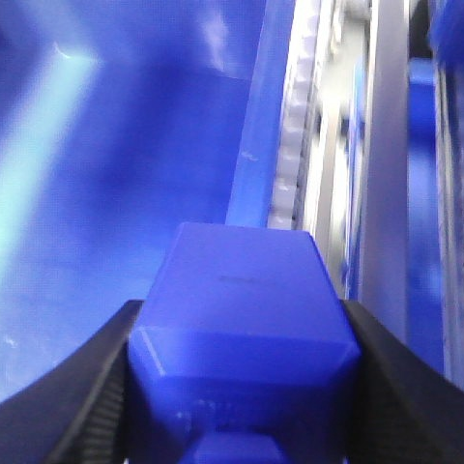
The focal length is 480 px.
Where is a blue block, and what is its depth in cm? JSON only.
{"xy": [243, 345], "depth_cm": 8.4}
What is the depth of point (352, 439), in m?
0.094
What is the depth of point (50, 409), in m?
0.070
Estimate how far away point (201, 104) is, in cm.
47.7
